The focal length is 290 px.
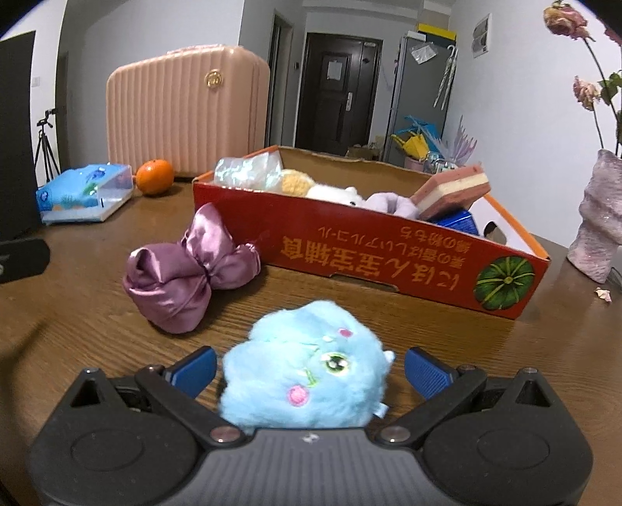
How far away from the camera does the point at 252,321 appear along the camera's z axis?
20.0 centimetres

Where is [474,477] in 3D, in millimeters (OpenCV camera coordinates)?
(30, 36, 38)

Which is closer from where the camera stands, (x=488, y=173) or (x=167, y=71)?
(x=167, y=71)

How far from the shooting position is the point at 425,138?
7.048 ft

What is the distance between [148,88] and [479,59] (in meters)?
2.208

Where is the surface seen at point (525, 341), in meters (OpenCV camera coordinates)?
(0.195, 0.055, 0.207)

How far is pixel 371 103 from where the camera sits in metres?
3.806

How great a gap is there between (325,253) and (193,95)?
1.148 feet

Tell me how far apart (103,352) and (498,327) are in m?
0.316

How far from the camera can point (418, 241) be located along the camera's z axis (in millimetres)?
210

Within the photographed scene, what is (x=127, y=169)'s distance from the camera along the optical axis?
1.146 ft

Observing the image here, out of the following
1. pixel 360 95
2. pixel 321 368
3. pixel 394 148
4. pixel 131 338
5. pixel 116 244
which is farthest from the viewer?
pixel 360 95

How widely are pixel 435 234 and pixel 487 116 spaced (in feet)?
5.899

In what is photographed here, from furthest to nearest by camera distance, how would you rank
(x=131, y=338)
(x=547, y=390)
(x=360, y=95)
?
1. (x=360, y=95)
2. (x=131, y=338)
3. (x=547, y=390)

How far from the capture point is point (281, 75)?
3135 millimetres

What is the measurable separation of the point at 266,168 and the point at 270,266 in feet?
0.286

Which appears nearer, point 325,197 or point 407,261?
point 407,261

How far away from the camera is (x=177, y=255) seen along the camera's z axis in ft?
0.556

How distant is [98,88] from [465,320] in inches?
159.61

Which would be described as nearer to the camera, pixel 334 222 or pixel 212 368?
pixel 212 368

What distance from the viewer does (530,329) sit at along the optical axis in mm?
221

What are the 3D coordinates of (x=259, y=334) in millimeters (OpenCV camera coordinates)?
(-24, 25, 131)

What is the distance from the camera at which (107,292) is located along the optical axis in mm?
202
